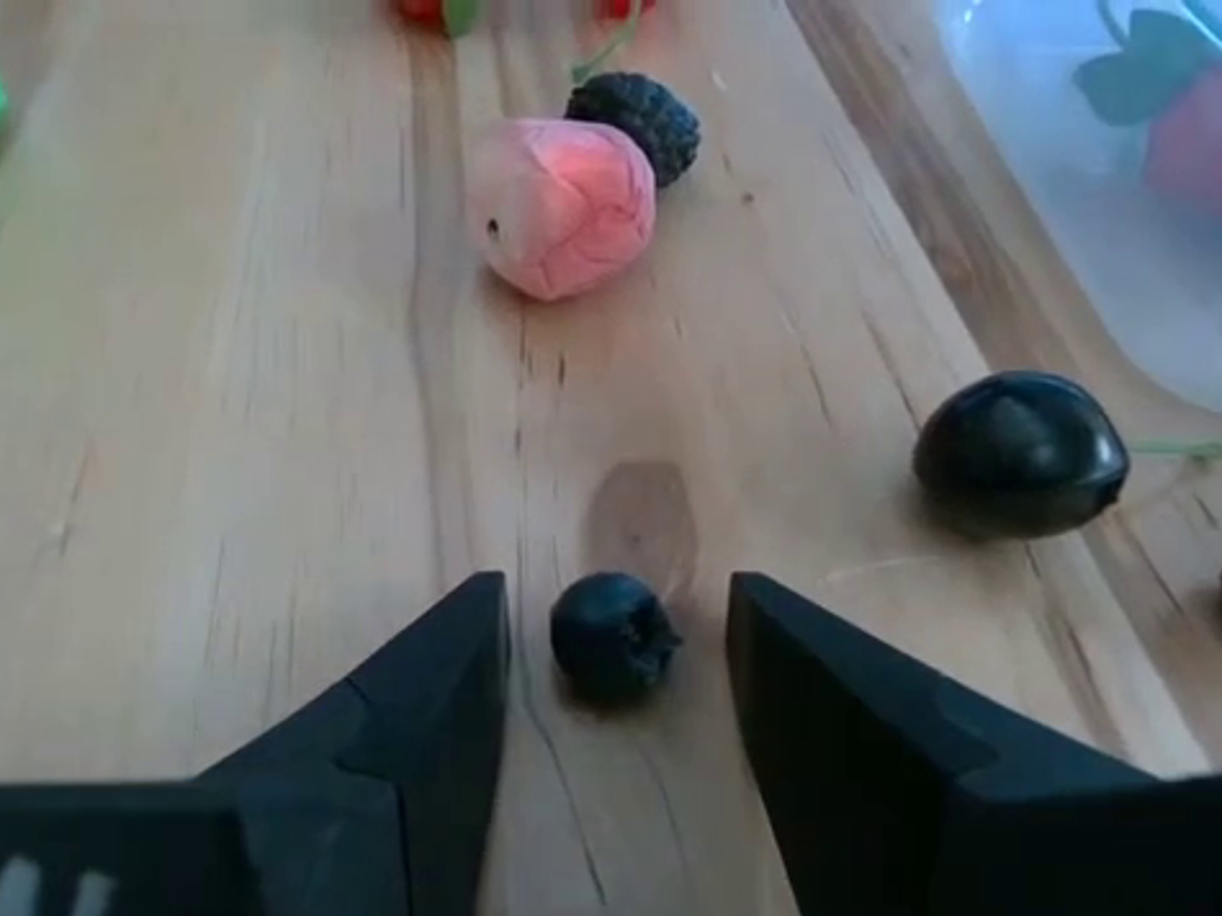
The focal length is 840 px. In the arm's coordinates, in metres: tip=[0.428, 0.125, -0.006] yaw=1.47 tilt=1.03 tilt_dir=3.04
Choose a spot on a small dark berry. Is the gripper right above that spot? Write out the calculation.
Small dark berry: pixel (613, 639)
Where the gripper would land: (630, 608)
Offset right in the image ≈ -0.002 m
Offset up in the image ≈ -0.006 m
Image right, in the arm's axes = (cos(yaw), sin(yaw)) = (cos(1.47), sin(1.47)) = (0.101, 0.995)
Image up, in the arm's axes = (-sin(yaw), cos(yaw)) = (-0.995, 0.101)
Move = offset right × image right + offset up × image up = -0.002 × (0.101, 0.995) + (-0.006) × (-0.995, 0.101) = (0.006, -0.003) m
New position = tip + move = (0.428, 0.125) + (0.006, -0.003) = (0.434, 0.122) m
Length of the move = √(0.006² + (-0.003)²) = 0.007 m
Lined up (within 0.02 m)? 0.007 < 0.02, so yes
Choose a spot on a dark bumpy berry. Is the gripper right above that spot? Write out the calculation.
Dark bumpy berry: pixel (634, 122)
Where the gripper would land: (630, 608)
Offset right in the image ≈ 0.004 m
Offset up in the image ≈ 0.090 m
Image right, in the arm's axes = (cos(yaw), sin(yaw)) = (cos(1.47), sin(1.47)) = (0.101, 0.995)
Image up, in the arm's axes = (-sin(yaw), cos(yaw)) = (-0.995, 0.101)
Move = offset right × image right + offset up × image up = 0.004 × (0.101, 0.995) + 0.090 × (-0.995, 0.101) = (-0.089, 0.013) m
New position = tip + move = (0.428, 0.125) + (-0.089, 0.013) = (0.339, 0.138) m
Length of the move = √((-0.089)² + 0.013²) = 0.090 m
Lined up (within 0.02 m)? 0.090 ≥ 0.02, so no
